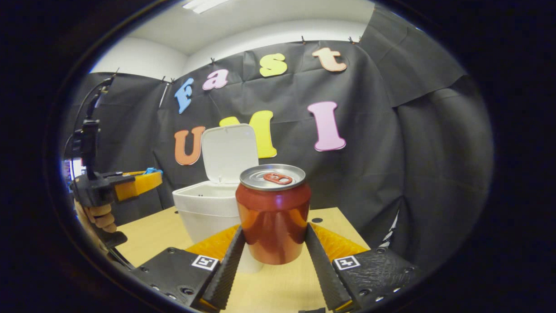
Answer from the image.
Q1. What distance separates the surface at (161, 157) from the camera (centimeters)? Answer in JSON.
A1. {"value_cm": 93.6}

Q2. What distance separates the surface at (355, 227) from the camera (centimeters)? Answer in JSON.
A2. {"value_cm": 70.3}

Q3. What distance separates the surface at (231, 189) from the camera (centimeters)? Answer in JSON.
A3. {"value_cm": 43.0}

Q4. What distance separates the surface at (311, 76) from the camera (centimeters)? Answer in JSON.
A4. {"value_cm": 77.4}

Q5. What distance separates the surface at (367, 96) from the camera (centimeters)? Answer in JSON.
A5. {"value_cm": 67.0}

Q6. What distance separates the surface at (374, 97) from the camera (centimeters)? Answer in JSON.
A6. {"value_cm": 65.7}

